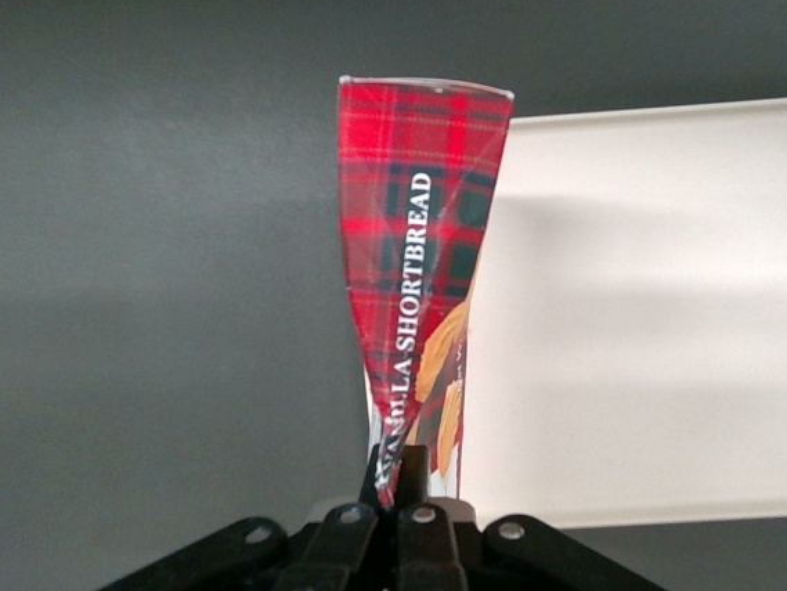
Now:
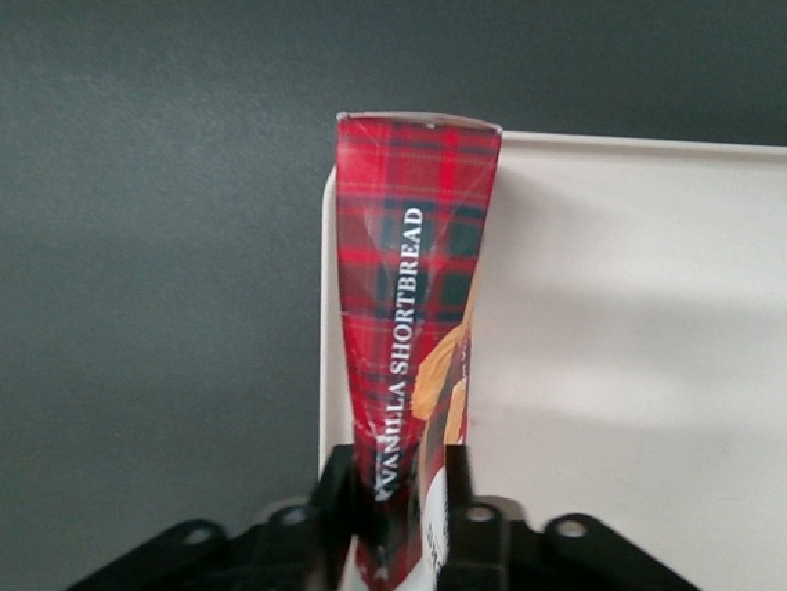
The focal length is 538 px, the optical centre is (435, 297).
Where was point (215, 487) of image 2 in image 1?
[293, 396]
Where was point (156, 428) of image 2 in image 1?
[249, 357]
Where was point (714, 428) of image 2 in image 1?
[642, 314]
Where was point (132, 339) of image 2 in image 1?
[226, 297]
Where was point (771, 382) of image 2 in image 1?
[678, 276]
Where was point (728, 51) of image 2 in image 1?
[613, 45]
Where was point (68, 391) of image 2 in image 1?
[187, 338]
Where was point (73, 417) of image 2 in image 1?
[192, 356]
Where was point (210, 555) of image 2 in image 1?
on the gripper
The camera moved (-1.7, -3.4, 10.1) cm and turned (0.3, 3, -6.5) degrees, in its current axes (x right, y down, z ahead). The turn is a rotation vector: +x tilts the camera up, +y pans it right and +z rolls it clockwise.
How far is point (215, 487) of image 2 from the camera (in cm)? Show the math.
Match in image 1: (293, 396)
Lens distortion: small
With the camera's turn undone = (293, 396) rotated by (-0.3, -3, 6.5) degrees = (252, 382)
Parallax in y = 382 - 487 = -105 px
Pixels from centre = 382 - 297 = 85 px
Depth = (focal length * move down - pixels from centre * move ahead) / parallax = (538 * (-3.4) - 85 * 10.1) / (-105) = (-1829.2 - 858.5) / (-105) = -2687.7 / (-105) = 25.6 cm
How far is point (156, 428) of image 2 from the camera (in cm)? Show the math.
Match in image 1: (249, 357)
Lens distortion: small
With the camera's turn undone = (249, 357) rotated by (-0.3, -3, 6.5) degrees = (211, 338)
Parallax in y = 338 - 428 = -90 px
Pixels from centre = 338 - 297 = 41 px
Depth = (focal length * move down - pixels from centre * move ahead) / parallax = (538 * (-3.4) - 41 * 10.1) / (-90) = (-1829.2 - 414.1) / (-90) = -2243.3 / (-90) = 24.9 cm
